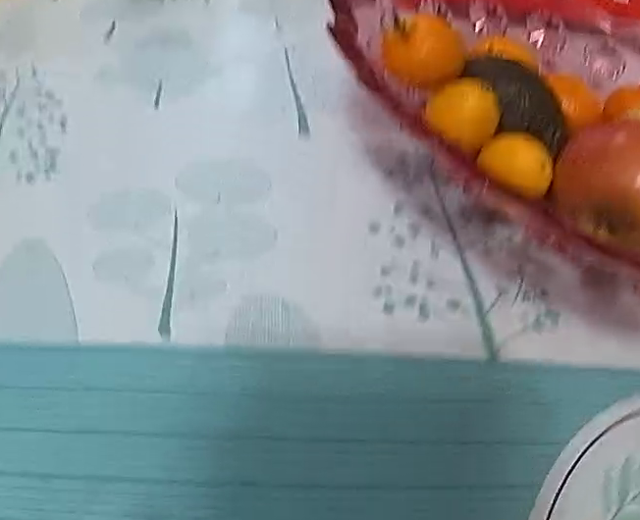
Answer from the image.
Of the two, the point at <56, 137> and the point at <479, 437>, which is closest to the camera?
A) the point at <479, 437>
B) the point at <56, 137>
Answer: A
What is the distance between the camera and the point at <262, 83>?
A) 34.1 cm
B) 17.2 cm
Answer: A
how far away is the point at <56, 137> from the point at <479, 437>
A) 24.6 cm
B) 51.0 cm
Answer: A
I want the one farther from the camera, the point at <190, 59> or the point at <529, 371>.
A) the point at <529, 371>
B) the point at <190, 59>
Answer: B
Measure how far the point at <262, 83> and the point at <190, 59> are from each other.
A) 20.5 cm
B) 10.2 cm
C) 41.4 cm
D) 5.1 cm
Answer: D
Which is at less depth: the point at <374, 177> or the point at <70, 274>?
A) the point at <70, 274>
B) the point at <374, 177>
Answer: A
Can you estimate how far the point at <529, 371> is from the point at <374, 177>?
A) 5.8 cm
B) 11.9 cm
Answer: B
